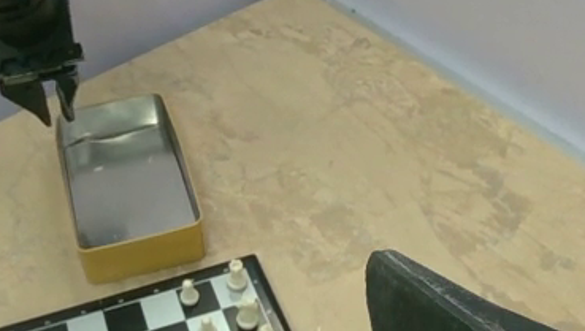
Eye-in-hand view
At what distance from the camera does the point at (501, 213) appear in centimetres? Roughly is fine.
About 68 centimeters
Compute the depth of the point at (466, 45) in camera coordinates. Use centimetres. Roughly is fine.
About 81 centimeters
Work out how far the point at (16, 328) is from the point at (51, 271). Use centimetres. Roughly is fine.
About 7 centimeters
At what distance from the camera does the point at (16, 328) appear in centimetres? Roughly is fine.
About 55 centimeters
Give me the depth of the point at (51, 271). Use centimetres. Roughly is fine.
About 61 centimeters
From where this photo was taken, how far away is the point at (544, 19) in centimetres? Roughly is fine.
About 72 centimeters
